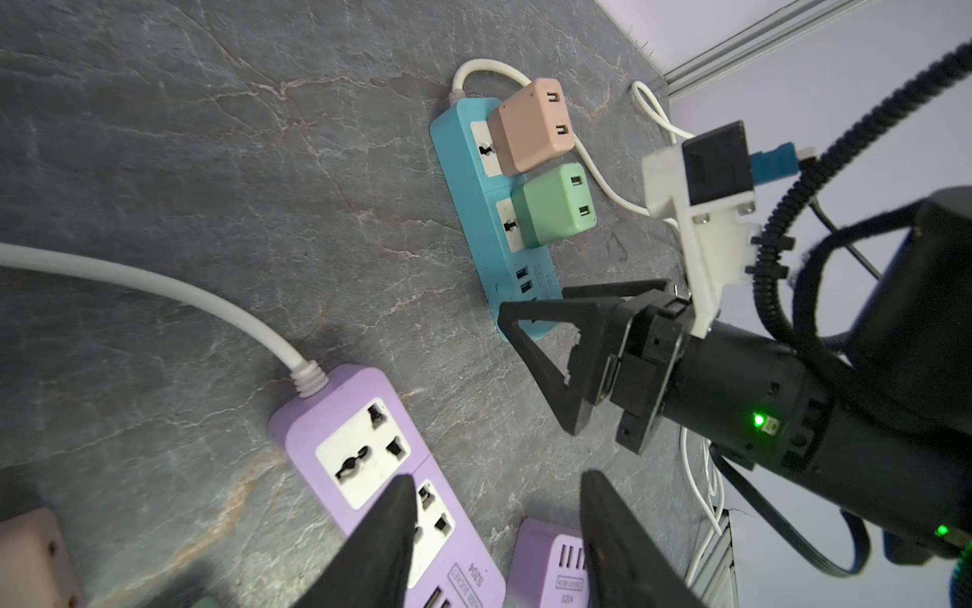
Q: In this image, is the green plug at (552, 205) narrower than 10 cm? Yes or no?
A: Yes
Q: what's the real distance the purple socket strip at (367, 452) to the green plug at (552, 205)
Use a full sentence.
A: Measured point to point, the purple socket strip at (367, 452) and the green plug at (552, 205) are 17 cm apart.
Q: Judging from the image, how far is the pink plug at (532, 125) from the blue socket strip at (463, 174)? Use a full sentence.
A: Taking depth into account, the pink plug at (532, 125) and the blue socket strip at (463, 174) are 5 cm apart.
